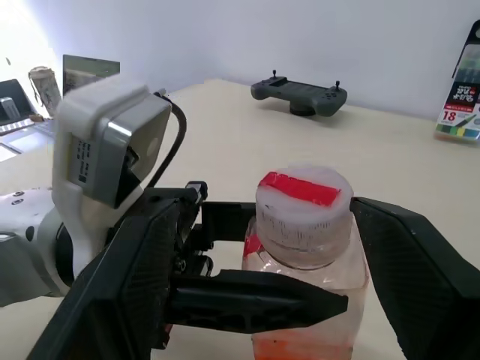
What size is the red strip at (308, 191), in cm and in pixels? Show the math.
True size ≈ 2.8 cm
Edge pixels: (263, 179), (335, 198)
Size in pixels = √((335 - 263)² + (198 - 179)²) = 74 px
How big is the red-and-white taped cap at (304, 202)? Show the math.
True size ≈ 3.7 cm
Edge pixels: (304, 167), (304, 266)
Size in pixels = 266 - 167 = 99 px
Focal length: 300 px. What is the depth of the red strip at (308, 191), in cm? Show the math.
Depth = focal length · true size / size in pixels = 300 · 2.8 / 74 = 11.4 cm
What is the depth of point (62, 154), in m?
0.11
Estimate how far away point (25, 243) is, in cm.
15.0
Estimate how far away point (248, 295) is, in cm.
10.6
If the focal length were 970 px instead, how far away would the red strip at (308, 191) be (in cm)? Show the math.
Depth = focal length · true size / size in pixels = 970 · 2.8 / 74 = 36.7 cm
